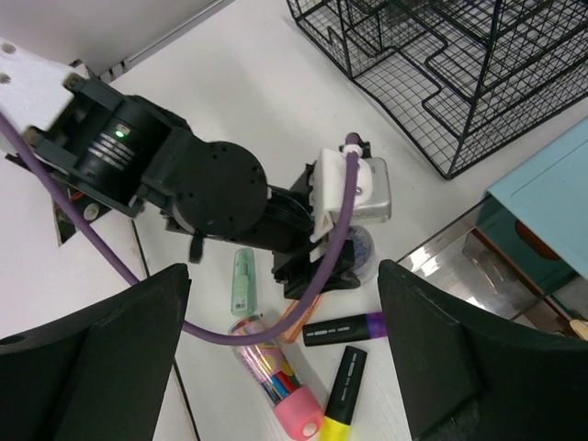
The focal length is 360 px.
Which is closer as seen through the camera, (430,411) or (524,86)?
(430,411)

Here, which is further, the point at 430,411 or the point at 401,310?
the point at 401,310

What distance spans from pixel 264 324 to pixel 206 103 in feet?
1.28

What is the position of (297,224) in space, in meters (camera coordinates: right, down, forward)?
(0.001, 0.001, 0.293)

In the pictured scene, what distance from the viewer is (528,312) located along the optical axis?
0.34 meters

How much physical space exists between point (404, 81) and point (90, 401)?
1.737 ft

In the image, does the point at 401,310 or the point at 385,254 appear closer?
the point at 401,310

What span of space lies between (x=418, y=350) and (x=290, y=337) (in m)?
0.32

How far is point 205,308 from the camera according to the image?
46.4cm

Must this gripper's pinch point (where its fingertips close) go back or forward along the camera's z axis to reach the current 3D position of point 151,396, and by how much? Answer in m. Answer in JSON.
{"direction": "back", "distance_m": 0.039}

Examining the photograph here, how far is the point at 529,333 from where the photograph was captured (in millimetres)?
75

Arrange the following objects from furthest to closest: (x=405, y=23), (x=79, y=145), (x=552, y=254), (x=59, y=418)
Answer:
(x=405, y=23) > (x=552, y=254) > (x=79, y=145) > (x=59, y=418)

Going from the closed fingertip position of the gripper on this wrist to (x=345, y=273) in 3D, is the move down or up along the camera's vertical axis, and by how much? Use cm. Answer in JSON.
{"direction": "down", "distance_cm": 2.7}

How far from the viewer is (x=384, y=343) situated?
38.6 cm

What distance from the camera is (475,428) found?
0.07 meters

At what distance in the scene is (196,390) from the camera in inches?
16.79

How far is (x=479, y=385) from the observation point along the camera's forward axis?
6.7 cm

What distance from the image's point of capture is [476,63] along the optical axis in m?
0.48

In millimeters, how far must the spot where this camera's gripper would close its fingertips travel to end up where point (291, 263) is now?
175

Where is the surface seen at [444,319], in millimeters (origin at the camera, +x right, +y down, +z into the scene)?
(35, 23, 85)

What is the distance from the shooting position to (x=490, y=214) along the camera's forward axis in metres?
0.30

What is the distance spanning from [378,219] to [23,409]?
0.23m

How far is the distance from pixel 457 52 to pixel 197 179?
0.45m

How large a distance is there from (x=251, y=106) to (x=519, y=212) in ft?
1.41

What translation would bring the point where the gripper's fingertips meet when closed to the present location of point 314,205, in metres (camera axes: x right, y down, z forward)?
(0.020, -0.033, 0.135)

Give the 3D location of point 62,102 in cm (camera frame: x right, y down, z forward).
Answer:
(-15.7, -8.2, 24.2)

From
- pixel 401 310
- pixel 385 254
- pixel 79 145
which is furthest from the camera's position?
pixel 385 254
